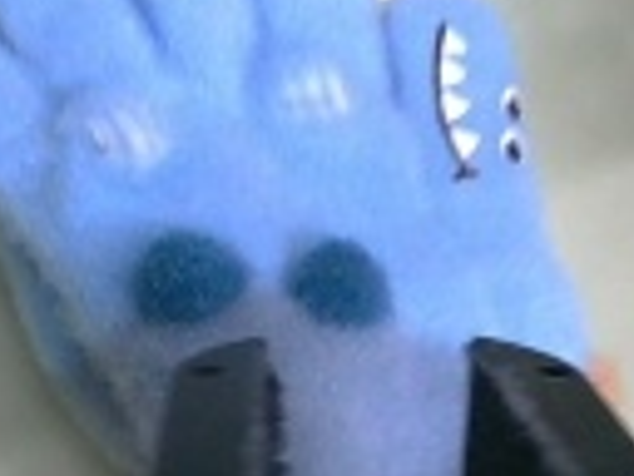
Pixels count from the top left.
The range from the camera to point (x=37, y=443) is 0.147 meters.
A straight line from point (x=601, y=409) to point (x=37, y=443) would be 0.086 meters long.
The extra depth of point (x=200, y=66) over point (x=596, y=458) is 0.064 meters.
